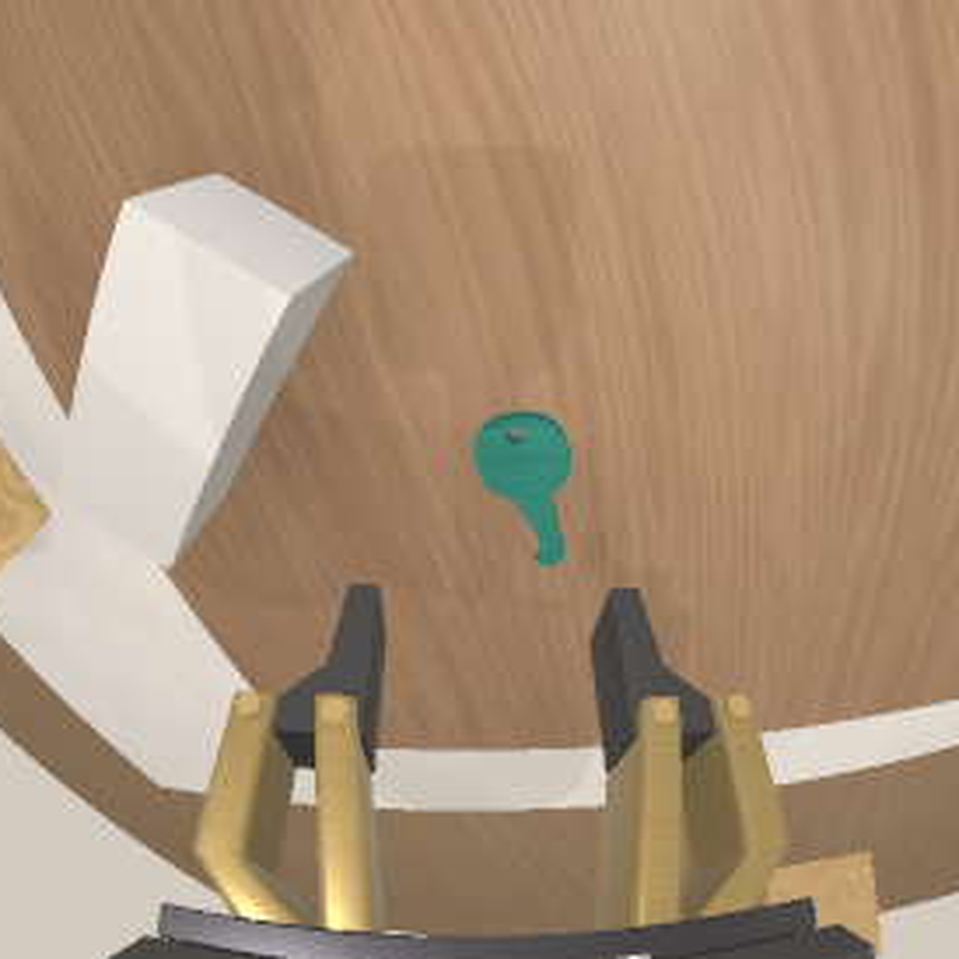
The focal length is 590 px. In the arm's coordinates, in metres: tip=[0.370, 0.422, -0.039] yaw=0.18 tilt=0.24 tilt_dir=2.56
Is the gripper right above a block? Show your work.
Block: pixel (187, 355)
Spot straight below the gripper: (510, 517)
Offset right in the picture ≈ -0.059 m
Offset up in the picture ≈ 0.053 m
Picture right, in the arm's axes = (cos(yaw), sin(yaw)) = (cos(0.18), sin(0.18)) = (0.984, 0.179)
Picture up, in the arm's axes = (-sin(yaw), cos(yaw)) = (-0.179, 0.984)
Move = offset right × picture right + offset up × picture up = -0.059 × (0.984, 0.179) + 0.053 × (-0.179, 0.984) = (-0.068, 0.042) m
New position = tip + move = (0.370, 0.422) + (-0.068, 0.042) = (0.302, 0.464) m
Distance to move = √((-0.068)² + 0.042²) = 0.080 m
Lined up (within 0.02 m)? 0.080 ≥ 0.02, so no
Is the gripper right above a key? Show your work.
Key: pixel (526, 470)
Spot straight below the gripper: (510, 517)
Offset right in the picture ≈ 0.003 m
Offset up in the picture ≈ 0.017 m
Picture right, in the arm's axes = (cos(yaw), sin(yaw)) = (cos(0.18), sin(0.18)) = (0.984, 0.179)
Picture up, in the arm's axes = (-sin(yaw), cos(yaw)) = (-0.179, 0.984)
Move = offset right × picture right + offset up × picture up = 0.003 × (0.984, 0.179) + 0.017 × (-0.179, 0.984) = (0.000, 0.017) m
New position = tip + move = (0.370, 0.422) + (0.000, 0.017) = (0.370, 0.439) m
Distance to move = √(0.000² + 0.017²) = 0.017 m
Lined up (within 0.02 m)? 0.017 < 0.02, so yes
